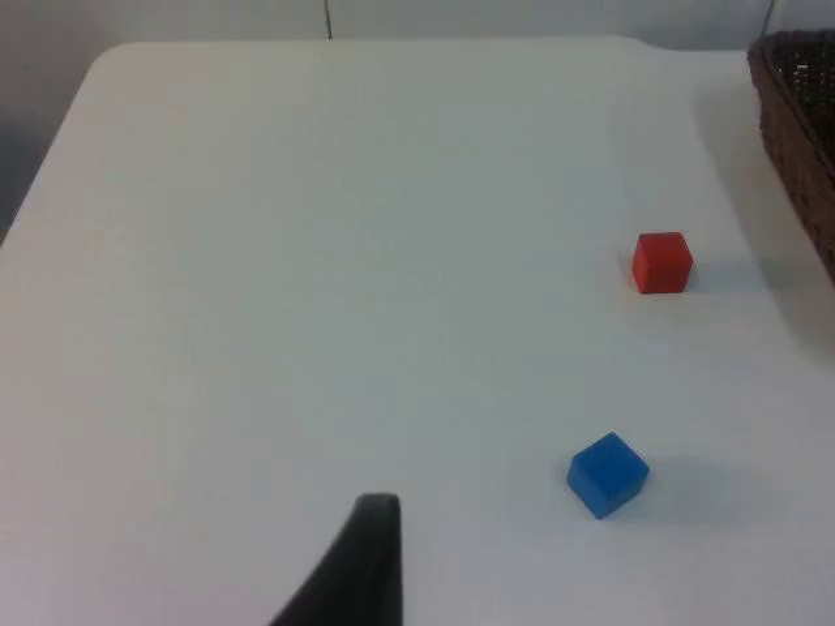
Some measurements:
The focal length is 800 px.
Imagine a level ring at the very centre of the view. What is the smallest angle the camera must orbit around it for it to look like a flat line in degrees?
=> 49
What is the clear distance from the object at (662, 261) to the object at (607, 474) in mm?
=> 132
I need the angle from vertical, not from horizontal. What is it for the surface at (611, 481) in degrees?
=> 88
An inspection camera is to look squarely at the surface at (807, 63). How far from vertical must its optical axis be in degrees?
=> 77
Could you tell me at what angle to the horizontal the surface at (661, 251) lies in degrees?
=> 4
